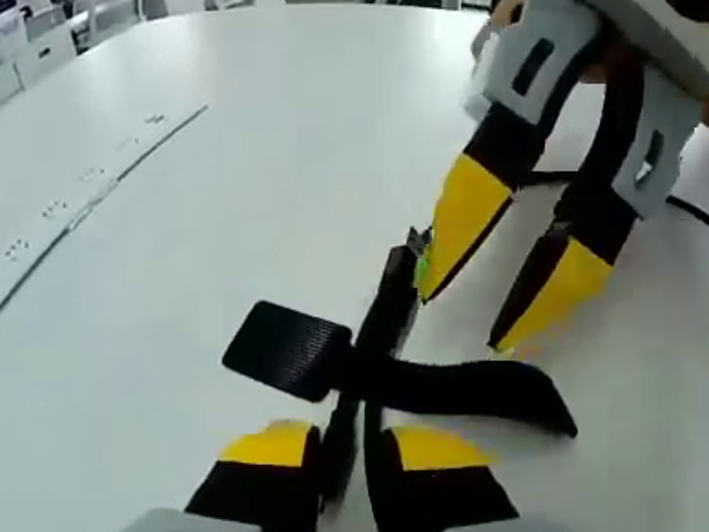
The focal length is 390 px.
<question>What is the depth value of the spot at pixel (x=607, y=407) (mm)? Leave out the unit.</question>
<answer>127</answer>
<question>For this image, determine the depth of the spot at pixel (x=210, y=0). I need it in mm. Leave out the unit.</question>
<answer>2416</answer>
<question>Is the gap between the camera and the spot at pixel (x=420, y=33) smaller than 300 mm?</question>
<answer>No</answer>
